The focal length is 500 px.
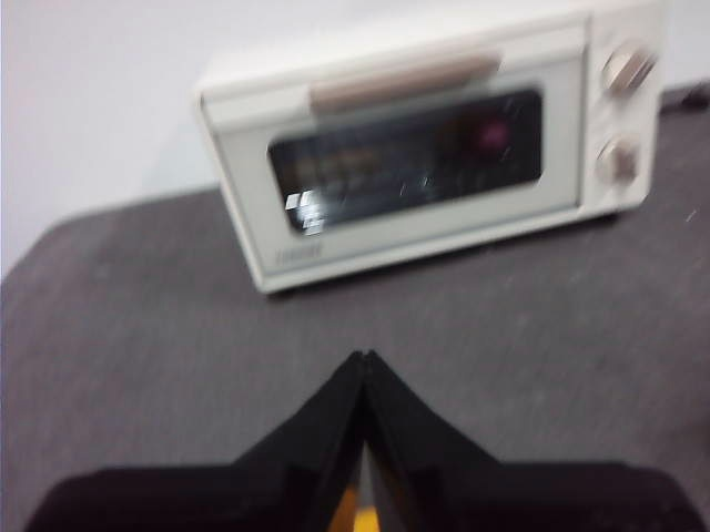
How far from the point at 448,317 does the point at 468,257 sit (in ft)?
0.305

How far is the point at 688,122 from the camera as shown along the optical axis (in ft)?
2.163

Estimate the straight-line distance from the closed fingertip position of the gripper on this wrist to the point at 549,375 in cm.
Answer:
26.3

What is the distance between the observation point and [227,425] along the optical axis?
36.3cm

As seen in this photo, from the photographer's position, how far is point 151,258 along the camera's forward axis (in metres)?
0.613

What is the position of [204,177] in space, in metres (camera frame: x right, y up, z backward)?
(-0.251, 0.141, -0.800)

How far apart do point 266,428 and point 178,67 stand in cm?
56.4

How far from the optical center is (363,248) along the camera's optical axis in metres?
0.452

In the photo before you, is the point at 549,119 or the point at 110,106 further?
the point at 110,106

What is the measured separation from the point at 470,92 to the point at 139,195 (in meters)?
0.601

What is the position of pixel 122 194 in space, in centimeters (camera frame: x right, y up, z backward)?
(-37.8, 11.4, -79.6)

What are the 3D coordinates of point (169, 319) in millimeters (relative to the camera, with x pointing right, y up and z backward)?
(-189, -52, -493)

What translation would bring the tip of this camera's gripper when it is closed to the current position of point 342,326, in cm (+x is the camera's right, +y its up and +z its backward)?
(-1.9, -2.2, -31.1)

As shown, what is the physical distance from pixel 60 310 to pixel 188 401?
0.251 meters

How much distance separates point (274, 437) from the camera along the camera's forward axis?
3.48 inches

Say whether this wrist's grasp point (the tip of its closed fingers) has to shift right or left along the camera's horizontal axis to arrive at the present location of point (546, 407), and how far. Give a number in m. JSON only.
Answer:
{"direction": "right", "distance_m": 0.117}

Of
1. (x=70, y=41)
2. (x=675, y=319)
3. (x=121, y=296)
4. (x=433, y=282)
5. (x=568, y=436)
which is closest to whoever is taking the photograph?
(x=568, y=436)

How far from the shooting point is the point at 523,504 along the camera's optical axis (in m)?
0.052

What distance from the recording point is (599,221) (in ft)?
1.638

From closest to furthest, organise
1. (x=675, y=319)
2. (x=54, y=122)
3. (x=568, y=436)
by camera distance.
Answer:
1. (x=568, y=436)
2. (x=675, y=319)
3. (x=54, y=122)

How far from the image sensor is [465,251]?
19.70 inches

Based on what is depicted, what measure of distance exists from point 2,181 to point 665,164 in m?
0.899

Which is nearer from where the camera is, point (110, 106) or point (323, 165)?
point (323, 165)

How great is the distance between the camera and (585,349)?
36.3cm

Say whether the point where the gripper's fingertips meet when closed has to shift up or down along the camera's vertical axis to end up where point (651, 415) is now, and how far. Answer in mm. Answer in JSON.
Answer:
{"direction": "down", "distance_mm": 60}

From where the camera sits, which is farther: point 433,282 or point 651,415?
point 433,282

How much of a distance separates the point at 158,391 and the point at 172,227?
0.330 m
